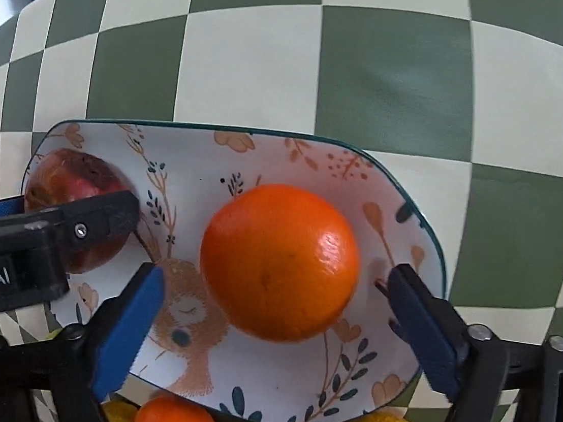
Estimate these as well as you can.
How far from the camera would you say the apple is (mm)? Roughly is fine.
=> Approximately 123 mm.
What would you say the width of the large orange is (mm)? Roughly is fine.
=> Approximately 59 mm.
